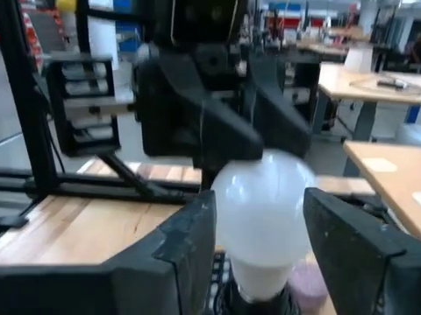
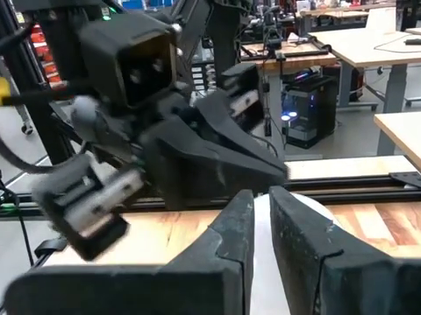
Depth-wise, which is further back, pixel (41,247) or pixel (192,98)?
Pixel (41,247).
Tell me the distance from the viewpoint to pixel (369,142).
215.0 cm.
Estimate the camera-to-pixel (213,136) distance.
18.4 cm.
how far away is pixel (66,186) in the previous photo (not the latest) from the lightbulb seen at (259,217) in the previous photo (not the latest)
61.9 cm.
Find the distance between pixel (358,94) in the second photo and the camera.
284.2 cm.
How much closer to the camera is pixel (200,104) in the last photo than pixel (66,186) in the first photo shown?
45.7 cm.
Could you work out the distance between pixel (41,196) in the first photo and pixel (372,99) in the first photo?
161.5 cm.
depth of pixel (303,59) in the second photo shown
171.9 cm.
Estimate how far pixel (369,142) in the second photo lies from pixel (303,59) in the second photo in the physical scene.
95.0 cm.
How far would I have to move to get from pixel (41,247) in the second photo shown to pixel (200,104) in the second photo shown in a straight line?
52.4 cm.
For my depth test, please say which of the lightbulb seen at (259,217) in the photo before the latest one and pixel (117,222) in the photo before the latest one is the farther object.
Pixel (117,222) in the photo before the latest one.
